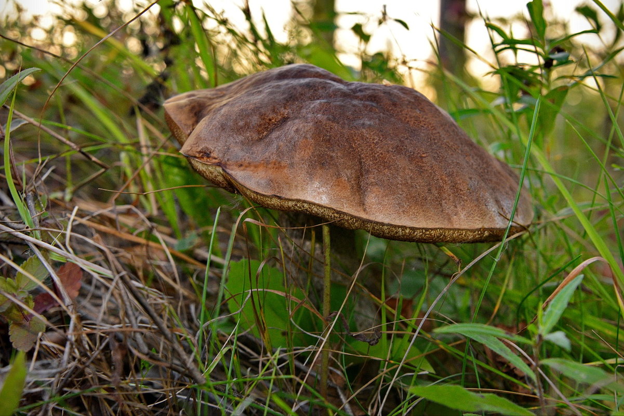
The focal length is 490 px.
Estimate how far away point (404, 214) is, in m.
0.178
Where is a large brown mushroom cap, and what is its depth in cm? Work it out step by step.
Pixel: (348, 157)
Edges: (164, 104), (531, 206)
Apparent size = sqrt((531 - 164)^2 + (206 - 104)^2) = 381 px
True size ≈ 15.0 cm
Distance = focal length * true size / apparent size = 490 * 15.0 / 381 = 19.3 cm
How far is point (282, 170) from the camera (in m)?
0.180
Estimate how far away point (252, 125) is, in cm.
19.8
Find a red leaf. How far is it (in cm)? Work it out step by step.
Pixel: (67, 282)
Edges: (35, 311), (81, 269)
Apparent size = sqrt((81 - 35)^2 + (311 - 269)^2) = 62 px
True size ≈ 2.4 cm
Distance = focal length * true size / apparent size = 490 * 2.4 / 62 = 19.0 cm
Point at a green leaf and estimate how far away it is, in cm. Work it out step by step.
Pixel: (266, 303)
Edges: (230, 263), (303, 344)
Apparent size = sqrt((303 - 230)^2 + (344 - 263)^2) = 109 px
True size ≈ 4.7 cm
Distance = focal length * true size / apparent size = 490 * 4.7 / 109 = 21.1 cm
